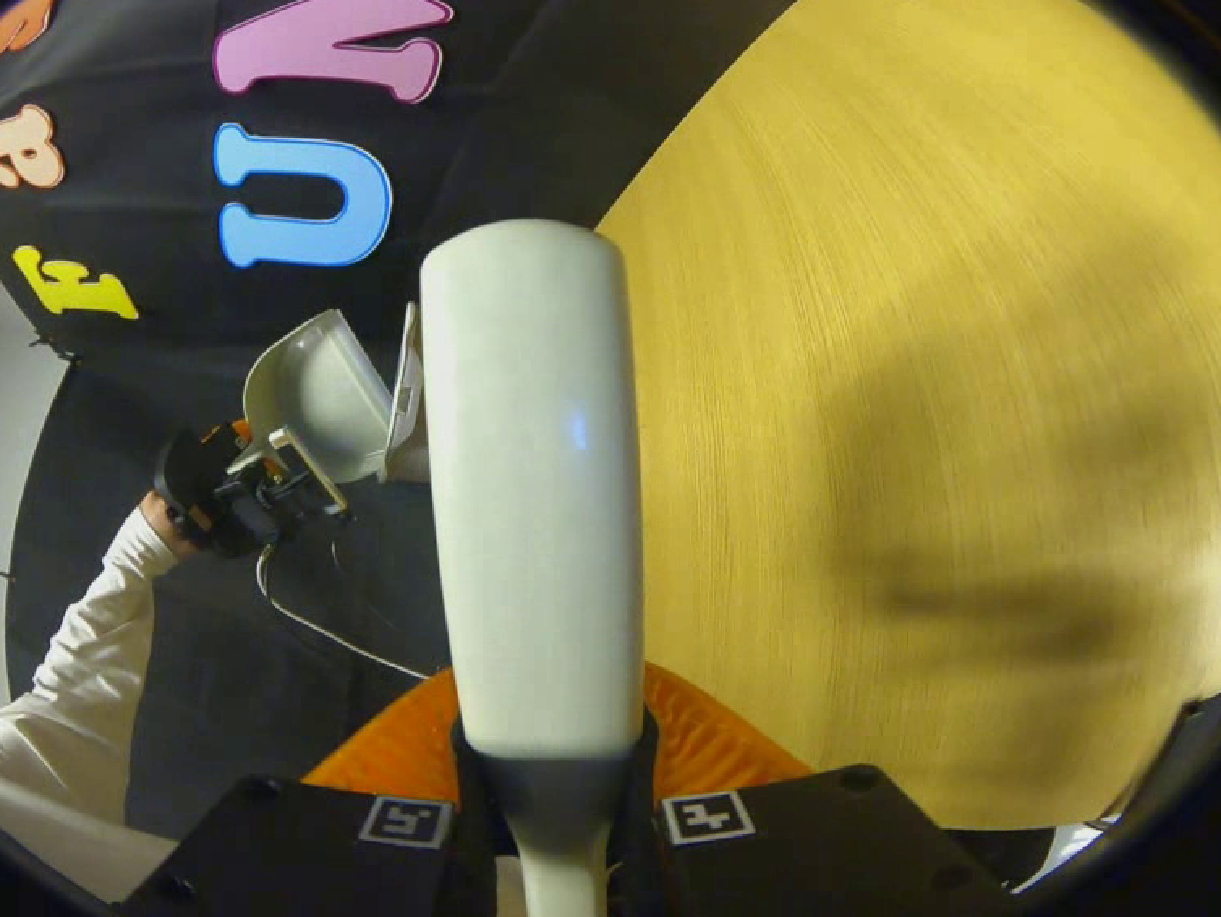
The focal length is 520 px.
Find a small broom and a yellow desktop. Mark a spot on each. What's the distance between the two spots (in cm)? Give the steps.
Small broom: at (535, 486), depth ≈ 8.2 cm
Yellow desktop: at (954, 388), depth ≈ 20.4 cm
Difference across the image ≈ 22.1 cm
Depth difference = 20.4 - 8.2 = 12.2 cm
Straight-line distance = √(difference across the image² + depth difference²) = √(22.1² + 12.2²) = 25.2 cm
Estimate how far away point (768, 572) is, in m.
0.320
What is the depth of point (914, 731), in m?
0.177
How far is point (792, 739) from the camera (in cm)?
25.5
